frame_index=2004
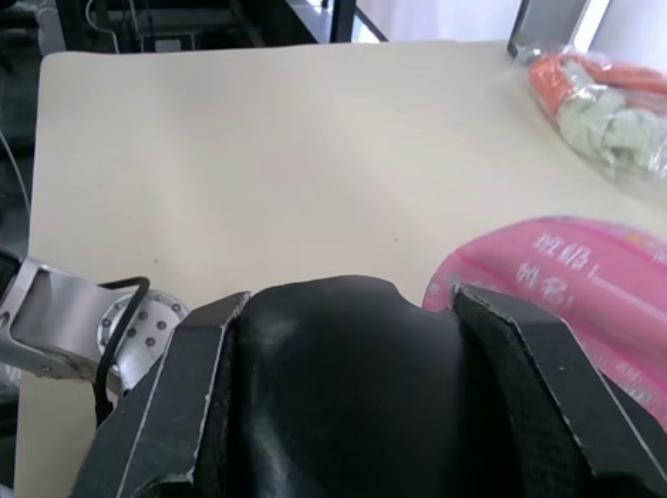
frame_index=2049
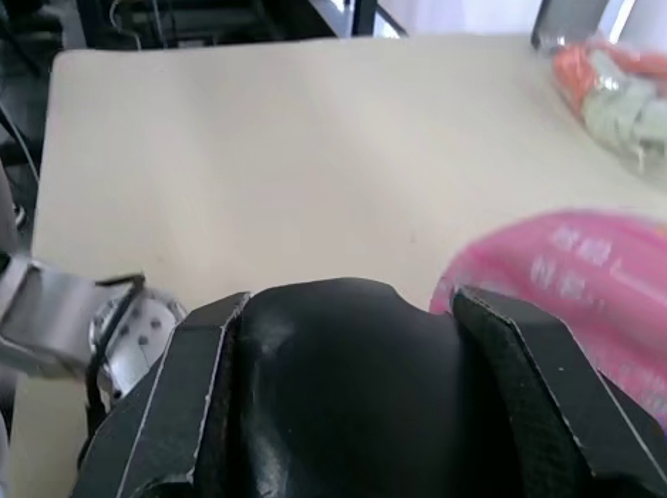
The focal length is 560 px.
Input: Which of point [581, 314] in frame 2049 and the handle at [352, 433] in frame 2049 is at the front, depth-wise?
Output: The handle at [352, 433] in frame 2049
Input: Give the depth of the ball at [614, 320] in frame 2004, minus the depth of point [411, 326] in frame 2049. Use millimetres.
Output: 208 mm
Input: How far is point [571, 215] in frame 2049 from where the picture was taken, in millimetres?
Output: Roughly 307 mm
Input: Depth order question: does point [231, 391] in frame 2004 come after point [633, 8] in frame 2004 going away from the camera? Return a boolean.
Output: False
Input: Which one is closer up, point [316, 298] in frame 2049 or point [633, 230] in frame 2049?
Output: Point [316, 298] in frame 2049
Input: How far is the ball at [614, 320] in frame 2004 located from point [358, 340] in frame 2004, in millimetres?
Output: Roughly 258 mm
